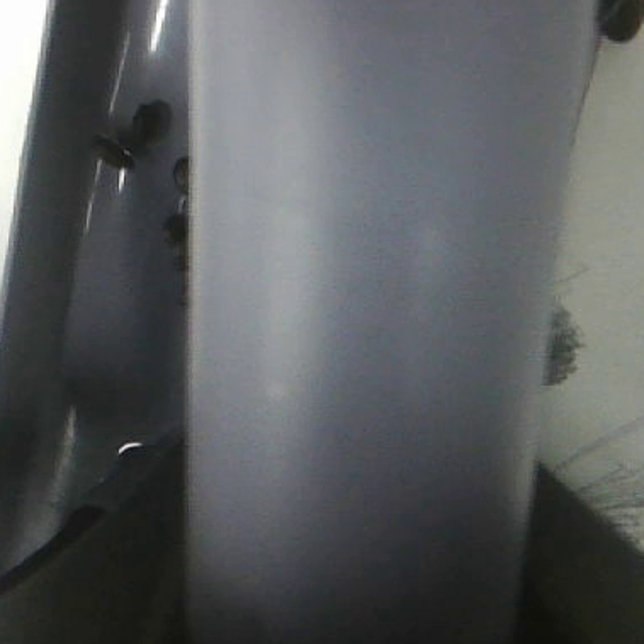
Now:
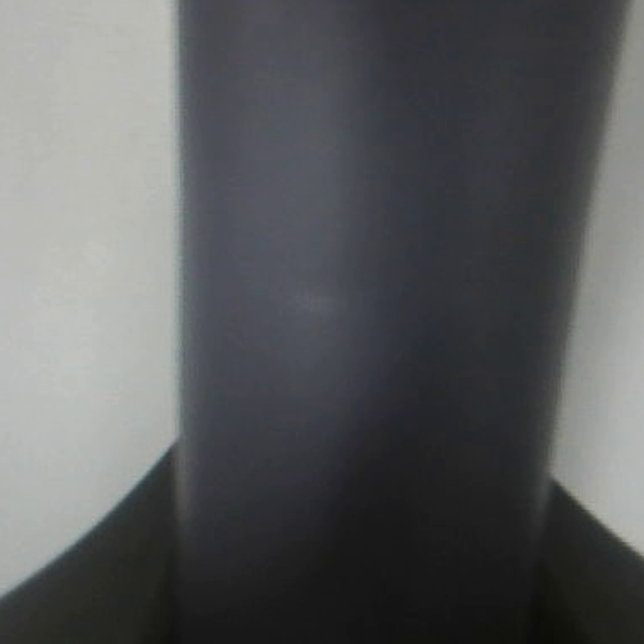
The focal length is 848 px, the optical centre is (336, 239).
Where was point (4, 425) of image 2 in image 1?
out of view
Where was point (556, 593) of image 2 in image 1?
on the gripper
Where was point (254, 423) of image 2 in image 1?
moved
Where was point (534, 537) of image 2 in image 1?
on the gripper
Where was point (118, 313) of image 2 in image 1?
out of view
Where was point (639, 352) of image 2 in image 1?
out of view
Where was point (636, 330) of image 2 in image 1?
out of view
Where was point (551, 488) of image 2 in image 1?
on the gripper
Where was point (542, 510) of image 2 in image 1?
on the gripper
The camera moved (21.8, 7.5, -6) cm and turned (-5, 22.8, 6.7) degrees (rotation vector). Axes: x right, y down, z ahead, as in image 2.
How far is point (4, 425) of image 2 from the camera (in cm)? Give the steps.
In image 1: out of view, so can't triangulate
Depth ≈ 25.8 cm
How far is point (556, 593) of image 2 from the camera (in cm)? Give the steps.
In image 1: it moves with the camera, so can't triangulate
Depth ≈ 7.3 cm
